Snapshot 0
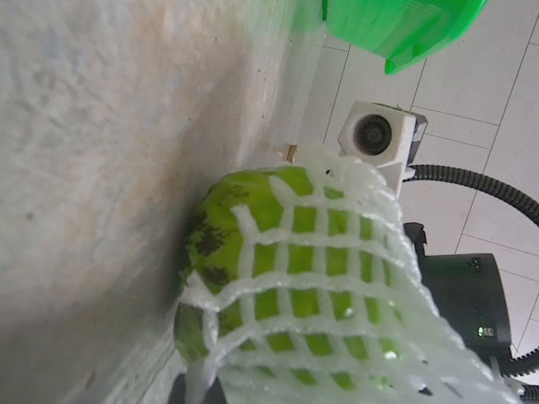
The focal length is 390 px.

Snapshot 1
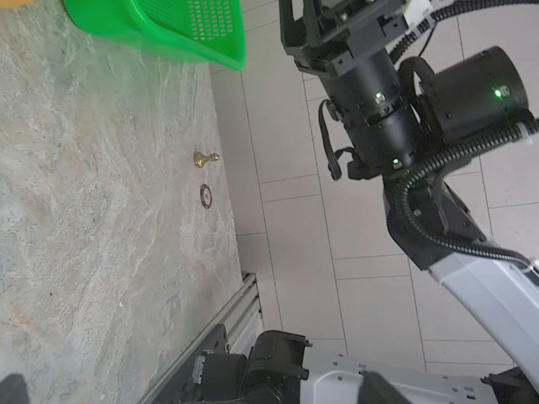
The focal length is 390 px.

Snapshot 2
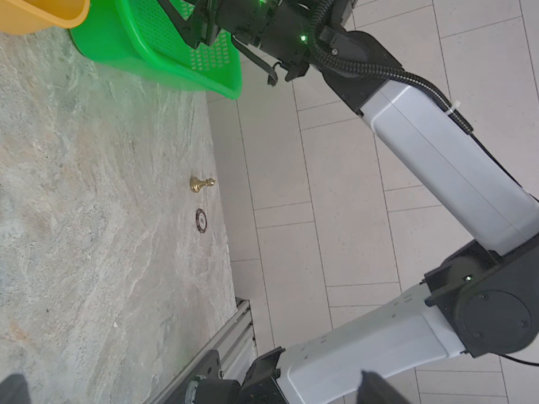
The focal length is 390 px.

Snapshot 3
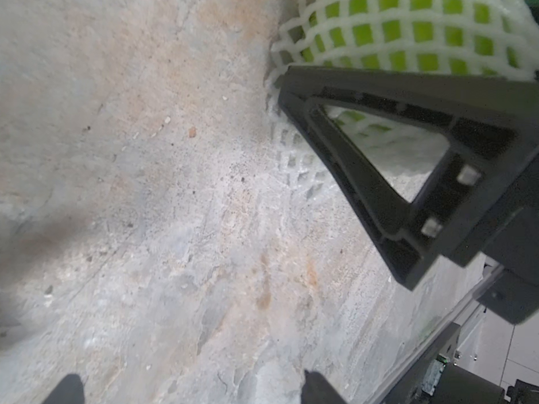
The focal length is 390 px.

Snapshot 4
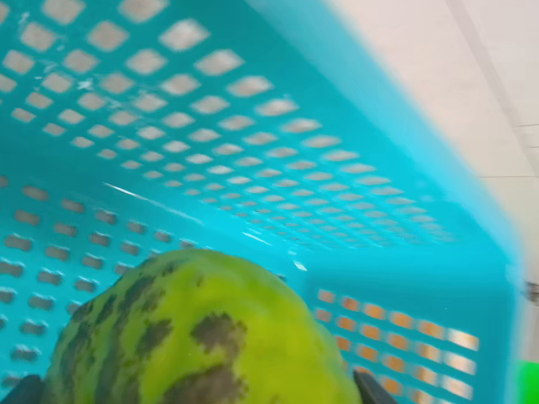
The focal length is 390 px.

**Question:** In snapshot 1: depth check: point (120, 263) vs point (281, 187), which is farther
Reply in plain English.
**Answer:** Of point (120, 263) and point (281, 187), the more remote from the camera is point (281, 187).

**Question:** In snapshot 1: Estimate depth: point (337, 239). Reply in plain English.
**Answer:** Point (337, 239) lies at roughly 78.0 cm from the camera.

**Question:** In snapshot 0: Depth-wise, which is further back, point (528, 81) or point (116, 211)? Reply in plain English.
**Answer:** Comparing how far point (528, 81) and point (116, 211) are from the camera, the farther is point (528, 81).

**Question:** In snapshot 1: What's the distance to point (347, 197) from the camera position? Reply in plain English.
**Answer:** Point (347, 197) is at a depth of 76.1 cm.

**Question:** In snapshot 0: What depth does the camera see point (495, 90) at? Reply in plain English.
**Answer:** In camera coordinates, point (495, 90) has a depth of 65.6 cm.

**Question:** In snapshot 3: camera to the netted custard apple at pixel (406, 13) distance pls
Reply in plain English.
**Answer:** The netted custard apple at pixel (406, 13) has a depth from the camera of 13.8 cm.

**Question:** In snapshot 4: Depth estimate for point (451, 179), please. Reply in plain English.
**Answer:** The estimated depth of point (451, 179) from the camera is 14.8 cm.

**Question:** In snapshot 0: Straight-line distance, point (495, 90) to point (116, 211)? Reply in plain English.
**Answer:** The actual distance between point (495, 90) and point (116, 211) is close to 71.3 cm.

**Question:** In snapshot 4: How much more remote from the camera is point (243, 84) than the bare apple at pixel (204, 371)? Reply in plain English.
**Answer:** Measured from the camera, point (243, 84) sits behind the bare apple at pixel (204, 371) by 3.1 cm.

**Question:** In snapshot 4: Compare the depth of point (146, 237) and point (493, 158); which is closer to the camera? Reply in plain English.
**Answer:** Out of point (146, 237) and point (493, 158), closest to the camera is point (146, 237).

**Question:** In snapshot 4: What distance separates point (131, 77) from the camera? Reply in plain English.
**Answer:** The z-distance from the camera to point (131, 77) is 9.2 cm.

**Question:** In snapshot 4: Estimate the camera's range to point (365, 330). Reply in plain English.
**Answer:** The camera sees point (365, 330) at a depth of 24.0 cm.

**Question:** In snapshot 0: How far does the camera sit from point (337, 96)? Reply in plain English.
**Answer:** Measured from the camera, point (337, 96) is 68.0 cm away.

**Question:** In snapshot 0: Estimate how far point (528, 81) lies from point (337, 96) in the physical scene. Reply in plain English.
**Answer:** In the real scene, point (337, 96) and point (528, 81) are separated by 27.0 cm, point to point.

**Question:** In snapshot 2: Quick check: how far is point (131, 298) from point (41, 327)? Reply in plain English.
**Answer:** Point (41, 327) lies at a distance from point (131, 298) of about 13.1 cm.

